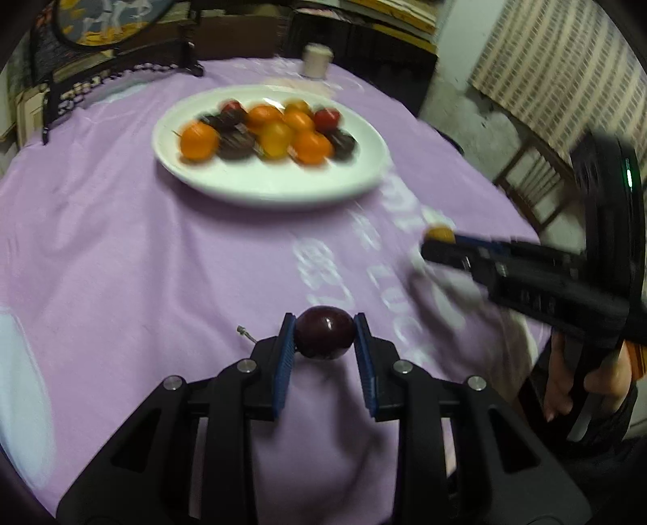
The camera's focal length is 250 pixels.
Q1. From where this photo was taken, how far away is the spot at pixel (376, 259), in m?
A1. 0.203 m.

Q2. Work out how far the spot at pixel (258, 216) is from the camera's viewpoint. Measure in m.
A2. 0.198 m, roughly.

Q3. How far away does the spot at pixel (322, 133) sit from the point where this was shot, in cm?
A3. It's about 25.4 cm away.

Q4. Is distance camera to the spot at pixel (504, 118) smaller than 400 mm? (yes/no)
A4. No

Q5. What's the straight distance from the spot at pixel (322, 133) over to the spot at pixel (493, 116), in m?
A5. Around 1.457 m.

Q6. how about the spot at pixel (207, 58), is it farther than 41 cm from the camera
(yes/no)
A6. Yes

